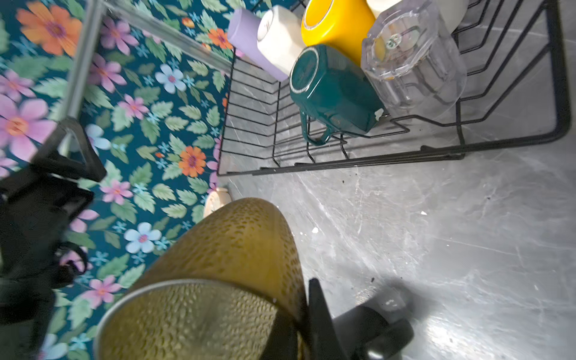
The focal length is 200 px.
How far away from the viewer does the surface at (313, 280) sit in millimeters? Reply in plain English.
In camera coordinates, the surface at (313, 280) has a depth of 93 mm.

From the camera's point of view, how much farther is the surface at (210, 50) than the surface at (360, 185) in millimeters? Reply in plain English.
The depth of the surface at (210, 50) exceeds that of the surface at (360, 185) by 457 mm.

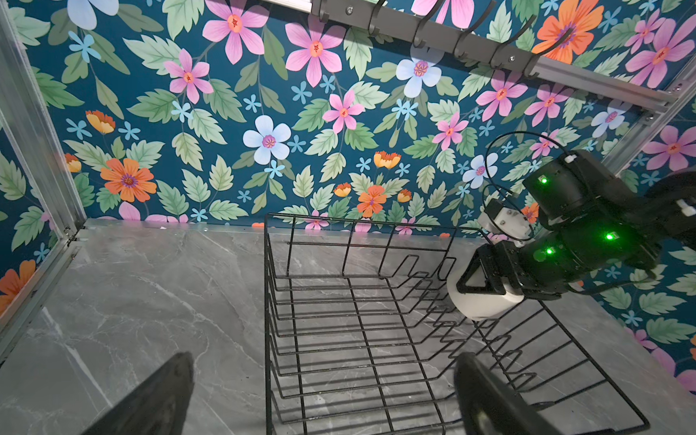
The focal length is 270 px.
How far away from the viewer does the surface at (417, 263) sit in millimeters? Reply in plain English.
In camera coordinates, the surface at (417, 263) has a depth of 623 mm.

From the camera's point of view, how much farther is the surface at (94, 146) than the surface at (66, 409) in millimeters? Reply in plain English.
The depth of the surface at (94, 146) exceeds that of the surface at (66, 409) by 144 mm.

